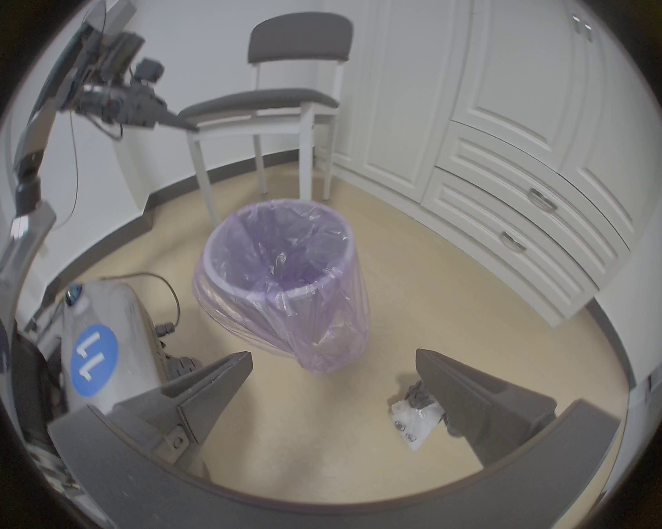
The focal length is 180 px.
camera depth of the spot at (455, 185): 55cm
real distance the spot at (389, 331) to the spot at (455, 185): 58cm
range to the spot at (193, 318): 39cm
